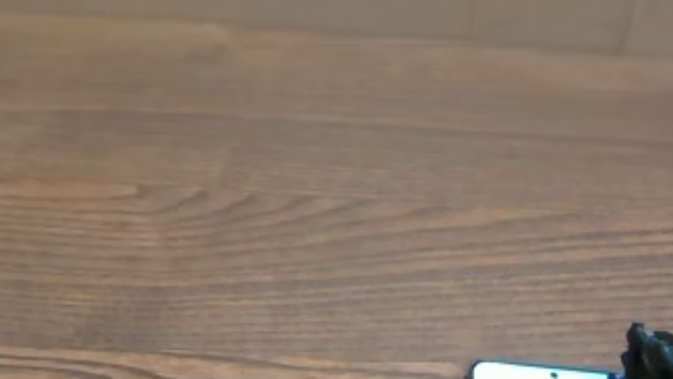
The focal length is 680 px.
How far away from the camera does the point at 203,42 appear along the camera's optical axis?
0.57m

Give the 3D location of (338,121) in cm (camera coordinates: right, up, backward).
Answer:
(0.1, 5.0, -48.4)

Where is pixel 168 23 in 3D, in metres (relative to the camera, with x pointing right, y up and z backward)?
(-0.152, 0.150, -0.593)

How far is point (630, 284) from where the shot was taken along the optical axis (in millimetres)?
374

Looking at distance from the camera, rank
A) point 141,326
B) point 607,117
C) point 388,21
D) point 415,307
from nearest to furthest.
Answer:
point 141,326, point 415,307, point 607,117, point 388,21

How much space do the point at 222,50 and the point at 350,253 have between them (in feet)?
0.86

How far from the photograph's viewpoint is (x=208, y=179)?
16.27 inches

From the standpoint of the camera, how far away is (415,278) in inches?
14.21

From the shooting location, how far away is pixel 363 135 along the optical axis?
18.57 inches

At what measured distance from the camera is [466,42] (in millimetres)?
624

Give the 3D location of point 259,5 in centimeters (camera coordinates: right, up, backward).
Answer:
(-7.0, 16.9, -60.1)

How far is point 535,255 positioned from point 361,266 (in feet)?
0.33

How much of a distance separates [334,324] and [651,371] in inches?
9.63

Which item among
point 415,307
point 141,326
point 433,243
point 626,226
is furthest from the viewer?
point 626,226

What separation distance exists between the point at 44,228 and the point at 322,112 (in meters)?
0.21

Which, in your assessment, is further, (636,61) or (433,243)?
(636,61)

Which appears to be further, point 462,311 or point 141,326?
point 462,311

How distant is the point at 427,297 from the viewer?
35.2cm

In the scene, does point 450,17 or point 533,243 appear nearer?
point 533,243

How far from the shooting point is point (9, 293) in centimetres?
32.4

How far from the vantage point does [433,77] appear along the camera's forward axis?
0.56 m

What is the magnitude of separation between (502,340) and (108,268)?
0.20 m

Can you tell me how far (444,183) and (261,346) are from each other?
17.4 cm
